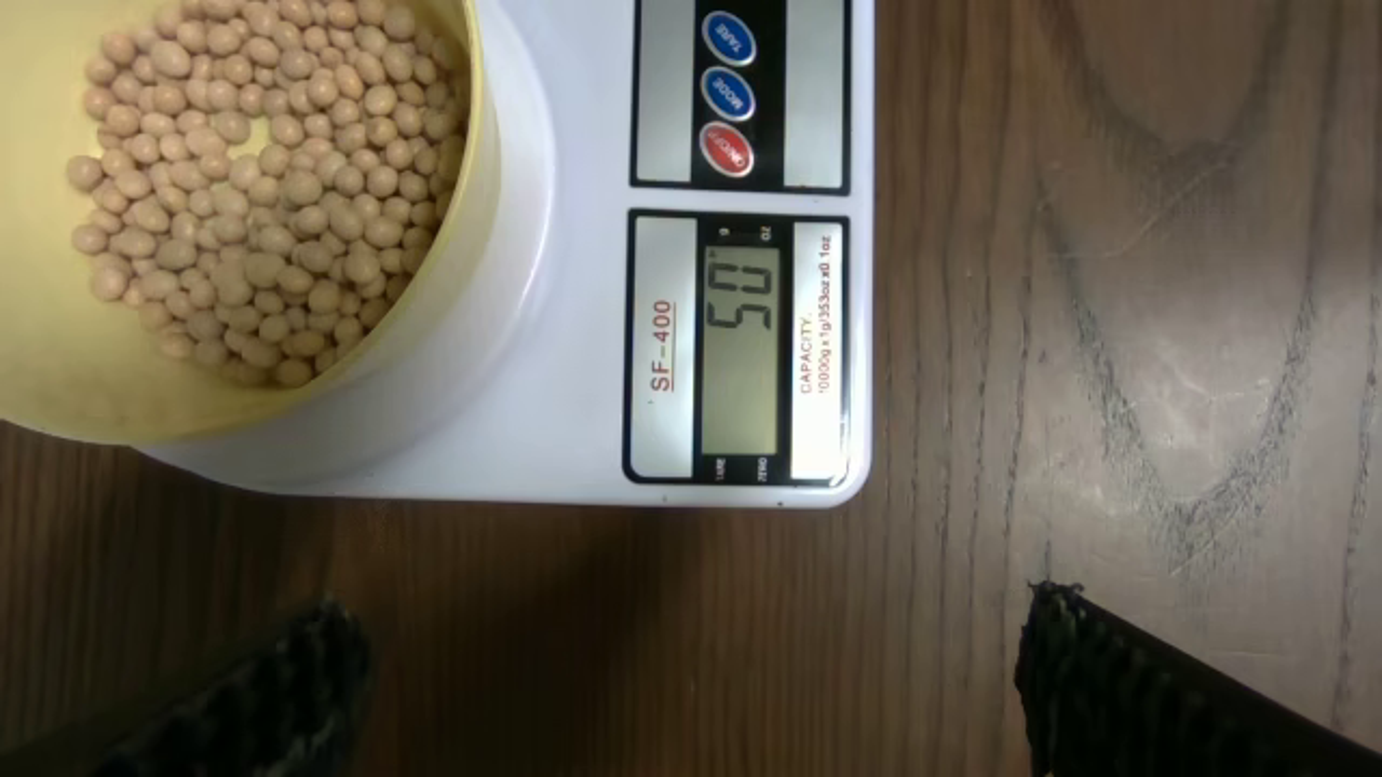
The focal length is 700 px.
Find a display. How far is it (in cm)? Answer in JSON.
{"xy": [741, 337], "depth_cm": 17.5}
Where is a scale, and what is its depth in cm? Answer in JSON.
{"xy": [640, 374], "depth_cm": 17.4}
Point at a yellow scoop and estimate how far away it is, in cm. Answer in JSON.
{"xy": [93, 389], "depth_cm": 12.7}
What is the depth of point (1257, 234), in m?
0.186
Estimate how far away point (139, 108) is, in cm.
15.3
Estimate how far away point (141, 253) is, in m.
0.148
